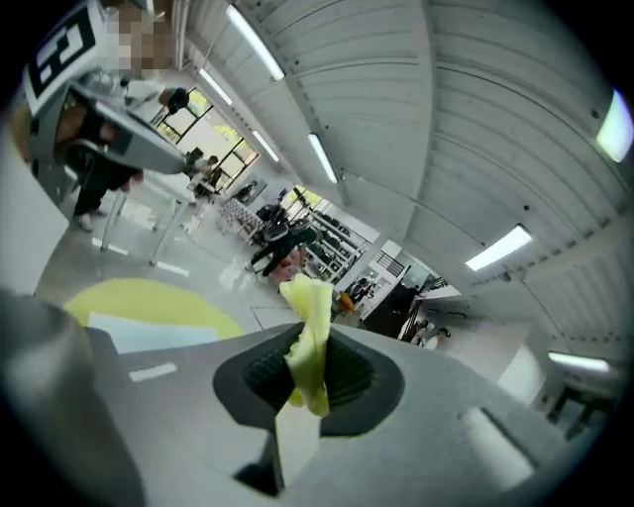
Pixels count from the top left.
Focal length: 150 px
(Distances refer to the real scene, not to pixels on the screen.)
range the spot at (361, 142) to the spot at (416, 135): 0.91 metres.
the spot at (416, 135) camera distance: 1.24 metres.
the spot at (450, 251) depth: 2.30 metres.
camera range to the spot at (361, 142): 1.95 metres.
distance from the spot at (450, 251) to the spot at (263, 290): 3.55 metres.
